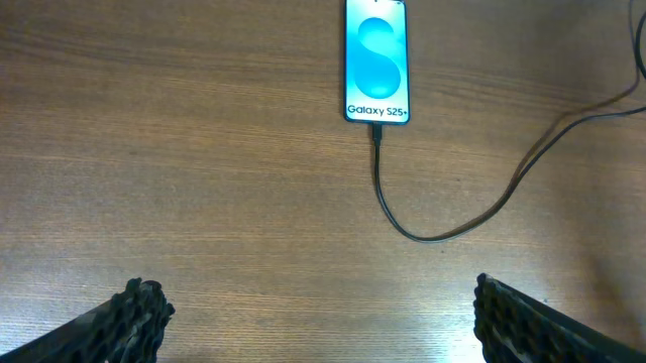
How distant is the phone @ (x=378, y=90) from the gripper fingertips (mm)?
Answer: 315 mm
